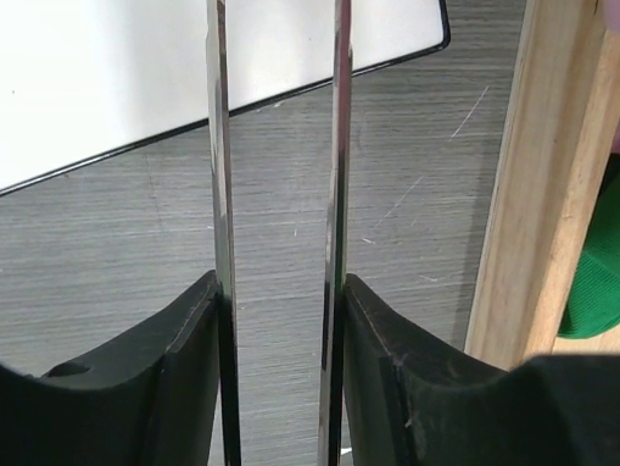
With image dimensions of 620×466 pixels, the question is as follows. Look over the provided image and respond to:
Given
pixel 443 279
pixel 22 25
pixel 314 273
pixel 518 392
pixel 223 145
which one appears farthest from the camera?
pixel 443 279

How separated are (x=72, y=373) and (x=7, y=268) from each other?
18.5 cm

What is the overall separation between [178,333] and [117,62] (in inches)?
4.97

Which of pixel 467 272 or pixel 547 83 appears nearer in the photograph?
pixel 547 83

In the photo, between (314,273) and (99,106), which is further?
(314,273)

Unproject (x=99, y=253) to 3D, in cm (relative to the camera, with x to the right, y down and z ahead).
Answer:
(-10.2, 1.0, 22.6)

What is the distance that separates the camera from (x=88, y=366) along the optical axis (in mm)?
74

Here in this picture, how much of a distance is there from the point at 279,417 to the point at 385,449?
0.814 ft

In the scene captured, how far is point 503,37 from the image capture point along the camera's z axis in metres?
0.222

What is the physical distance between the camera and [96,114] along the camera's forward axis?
18.1 cm

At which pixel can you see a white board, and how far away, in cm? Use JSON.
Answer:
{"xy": [149, 38], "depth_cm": 17.4}

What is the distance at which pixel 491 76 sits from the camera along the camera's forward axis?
230 mm

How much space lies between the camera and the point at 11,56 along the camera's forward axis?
0.166m

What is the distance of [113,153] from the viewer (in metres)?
0.188

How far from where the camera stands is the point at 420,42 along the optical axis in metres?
0.190

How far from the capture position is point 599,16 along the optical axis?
17.9 centimetres

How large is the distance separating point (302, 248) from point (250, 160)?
56 millimetres

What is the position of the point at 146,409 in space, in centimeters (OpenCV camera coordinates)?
(-2.2, 2.4, 6.5)
